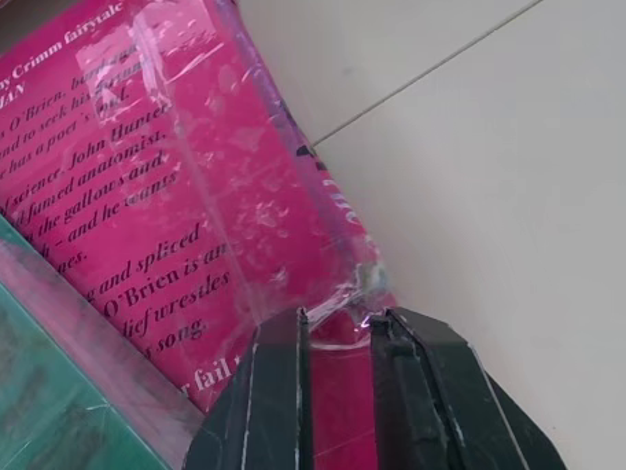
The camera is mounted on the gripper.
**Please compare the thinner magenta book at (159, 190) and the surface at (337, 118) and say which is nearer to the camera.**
The thinner magenta book at (159, 190).

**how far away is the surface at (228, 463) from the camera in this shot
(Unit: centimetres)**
6.1 centimetres.

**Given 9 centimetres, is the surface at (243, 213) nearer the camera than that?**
No.

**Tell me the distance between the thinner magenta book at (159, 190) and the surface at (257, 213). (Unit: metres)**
0.026 metres.

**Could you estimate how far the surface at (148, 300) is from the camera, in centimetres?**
12.3 centimetres.

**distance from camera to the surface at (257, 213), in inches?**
4.8 inches.

